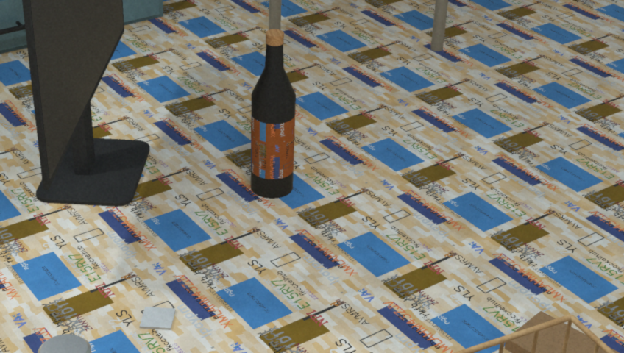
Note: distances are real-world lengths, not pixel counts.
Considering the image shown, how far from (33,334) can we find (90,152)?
45.4cm

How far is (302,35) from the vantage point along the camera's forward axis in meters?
2.487

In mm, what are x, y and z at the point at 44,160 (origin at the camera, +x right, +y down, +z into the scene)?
(-396, -23, 1577)

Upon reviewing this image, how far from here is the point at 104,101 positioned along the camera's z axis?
216.9 cm

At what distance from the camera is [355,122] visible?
2.133 m

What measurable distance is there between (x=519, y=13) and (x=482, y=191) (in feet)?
2.848

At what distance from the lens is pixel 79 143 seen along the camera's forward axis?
6.140 ft

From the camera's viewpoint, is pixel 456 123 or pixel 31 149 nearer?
pixel 31 149

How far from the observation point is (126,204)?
72.68 inches

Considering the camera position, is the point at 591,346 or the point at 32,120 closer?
the point at 591,346

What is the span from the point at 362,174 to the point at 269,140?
226 millimetres

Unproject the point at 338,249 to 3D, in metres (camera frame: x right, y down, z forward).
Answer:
(0.044, 0.121, 1.756)

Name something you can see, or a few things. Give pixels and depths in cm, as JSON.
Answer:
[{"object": "bottle", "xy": [273, 124], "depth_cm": 180.4}, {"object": "tile", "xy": [157, 318], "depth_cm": 158.2}]

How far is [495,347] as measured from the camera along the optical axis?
155.9 cm

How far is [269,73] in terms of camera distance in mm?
1778

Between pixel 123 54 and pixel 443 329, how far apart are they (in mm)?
1105

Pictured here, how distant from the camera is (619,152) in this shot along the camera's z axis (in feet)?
6.786

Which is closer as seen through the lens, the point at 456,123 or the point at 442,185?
the point at 442,185
